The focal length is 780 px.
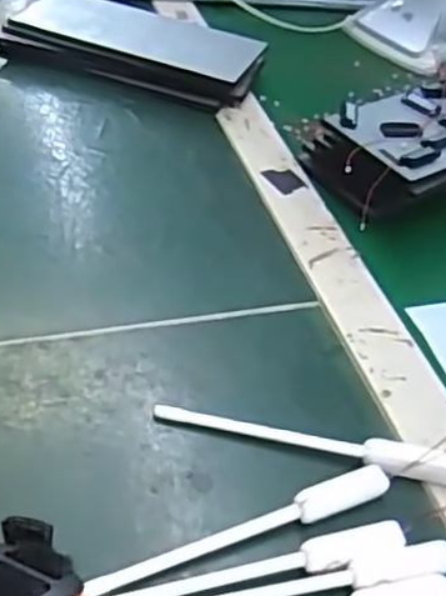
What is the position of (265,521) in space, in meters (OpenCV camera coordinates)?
(0.018, 0.095, 0.348)

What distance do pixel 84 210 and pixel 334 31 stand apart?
37.2 centimetres

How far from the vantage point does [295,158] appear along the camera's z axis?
56.5cm

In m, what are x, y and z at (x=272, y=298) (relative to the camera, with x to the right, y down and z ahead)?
(0.028, -0.001, 0.458)

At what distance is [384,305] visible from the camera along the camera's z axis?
0.457 meters

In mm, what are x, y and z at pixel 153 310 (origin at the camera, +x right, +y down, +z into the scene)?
(-40, 6, 438)

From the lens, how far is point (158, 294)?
445 millimetres

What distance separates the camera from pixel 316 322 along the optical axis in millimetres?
450

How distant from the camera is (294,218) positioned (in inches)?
20.22

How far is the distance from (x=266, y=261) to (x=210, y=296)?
0.050m

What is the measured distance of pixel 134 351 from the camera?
41.6 cm

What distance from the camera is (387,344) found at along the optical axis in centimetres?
44.3

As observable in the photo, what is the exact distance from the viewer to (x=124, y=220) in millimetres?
489

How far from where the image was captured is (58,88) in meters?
0.603

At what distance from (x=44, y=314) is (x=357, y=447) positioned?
0.178 meters

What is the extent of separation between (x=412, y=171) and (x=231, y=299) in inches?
5.49

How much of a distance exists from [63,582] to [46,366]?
0.170 metres

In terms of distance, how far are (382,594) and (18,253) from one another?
0.266 metres
